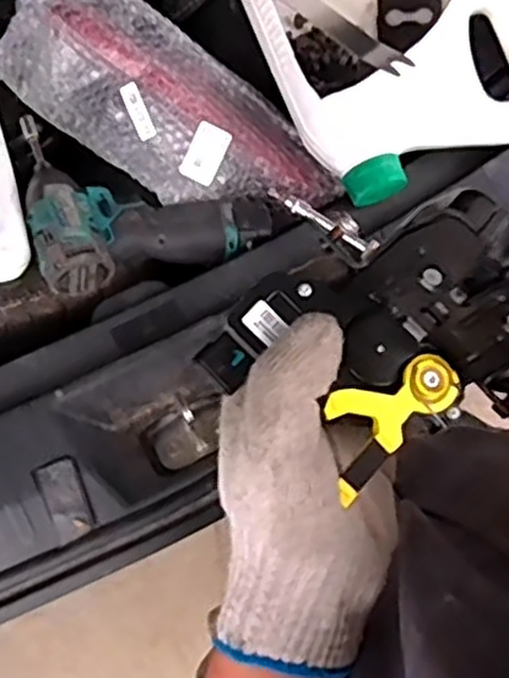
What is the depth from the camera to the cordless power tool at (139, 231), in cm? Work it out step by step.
Opposite edges: (24, 137), (274, 227)
Real size across the line of sight: about 23.5 cm
Size in the image = sqrt((274 - 24)^2 + (227 - 137)^2) = 266 px
Focal length: about 770 px
Depth = focal length * real size / size in the image = 770 * 23.5 / 266 = 68.0 cm
